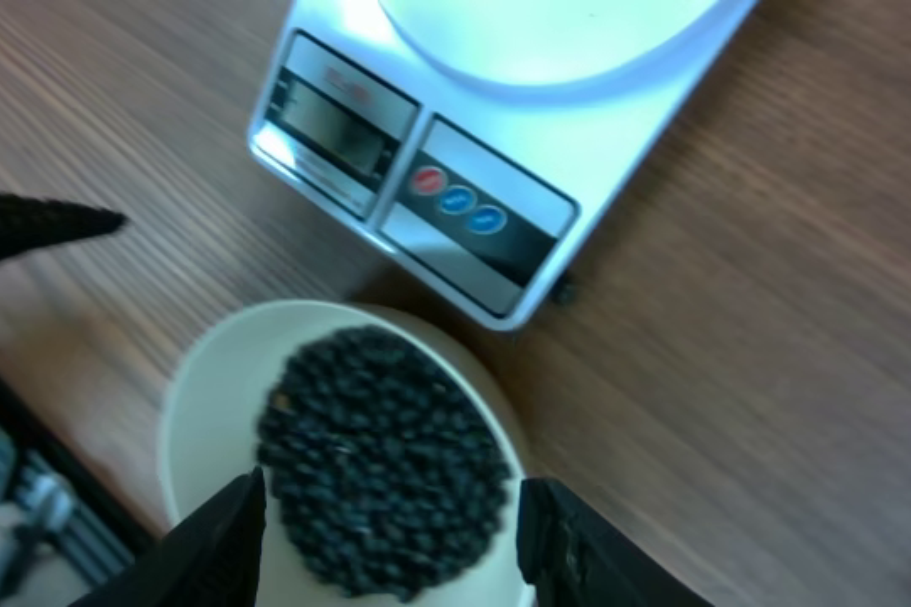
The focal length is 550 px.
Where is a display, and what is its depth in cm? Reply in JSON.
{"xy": [343, 135], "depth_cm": 23.3}
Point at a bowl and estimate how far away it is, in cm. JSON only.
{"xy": [233, 363], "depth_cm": 24.9}
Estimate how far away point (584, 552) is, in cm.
6.9
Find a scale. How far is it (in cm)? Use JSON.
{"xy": [463, 117], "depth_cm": 20.8}
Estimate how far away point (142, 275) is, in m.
0.32
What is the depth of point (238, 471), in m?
0.28
